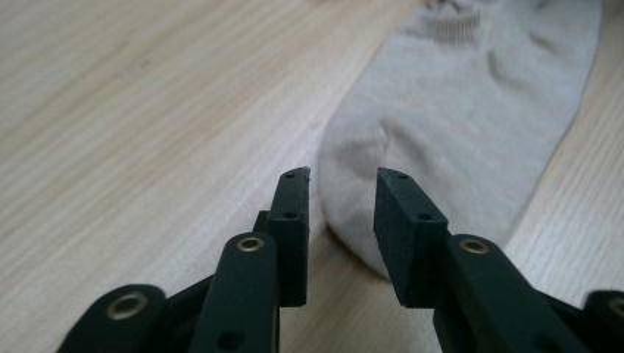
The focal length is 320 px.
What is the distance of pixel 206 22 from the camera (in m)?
0.173

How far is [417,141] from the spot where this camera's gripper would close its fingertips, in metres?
0.038

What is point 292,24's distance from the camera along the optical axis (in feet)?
0.555

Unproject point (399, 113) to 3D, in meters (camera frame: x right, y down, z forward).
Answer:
(0.037, -0.027, 0.137)

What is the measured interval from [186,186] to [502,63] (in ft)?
0.492

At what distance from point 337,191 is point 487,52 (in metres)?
0.103

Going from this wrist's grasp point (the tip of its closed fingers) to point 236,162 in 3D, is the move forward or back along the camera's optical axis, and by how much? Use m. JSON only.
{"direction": "forward", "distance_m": 0.021}

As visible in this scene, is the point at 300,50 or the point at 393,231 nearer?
the point at 393,231

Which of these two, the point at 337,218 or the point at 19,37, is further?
the point at 19,37

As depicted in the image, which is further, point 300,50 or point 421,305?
point 300,50

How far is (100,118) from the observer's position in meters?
0.148

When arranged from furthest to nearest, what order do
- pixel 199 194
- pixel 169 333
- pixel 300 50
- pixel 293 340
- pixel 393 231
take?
pixel 300 50 → pixel 199 194 → pixel 293 340 → pixel 393 231 → pixel 169 333

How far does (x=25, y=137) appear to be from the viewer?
5.74 inches

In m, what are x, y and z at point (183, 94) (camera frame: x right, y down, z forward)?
(-0.062, -0.039, 0.152)

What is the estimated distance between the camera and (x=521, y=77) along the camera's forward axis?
141mm

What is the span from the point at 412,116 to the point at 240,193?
0.079m

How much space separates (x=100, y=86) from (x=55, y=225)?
72 millimetres

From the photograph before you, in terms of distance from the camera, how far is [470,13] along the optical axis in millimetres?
156

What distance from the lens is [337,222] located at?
11.3cm

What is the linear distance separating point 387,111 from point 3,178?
168 millimetres

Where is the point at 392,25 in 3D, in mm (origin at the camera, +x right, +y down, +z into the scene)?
(41, -78, 165)

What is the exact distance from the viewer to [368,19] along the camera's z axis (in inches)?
6.60

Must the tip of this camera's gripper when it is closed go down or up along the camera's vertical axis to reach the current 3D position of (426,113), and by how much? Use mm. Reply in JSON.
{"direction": "up", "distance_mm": 34}

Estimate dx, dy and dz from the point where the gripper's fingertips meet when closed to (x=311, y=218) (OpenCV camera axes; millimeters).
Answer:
(-10, 8, 9)

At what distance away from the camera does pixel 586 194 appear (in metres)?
0.118

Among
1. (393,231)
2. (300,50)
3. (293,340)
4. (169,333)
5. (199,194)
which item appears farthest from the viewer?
(300,50)

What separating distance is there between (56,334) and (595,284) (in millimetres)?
183
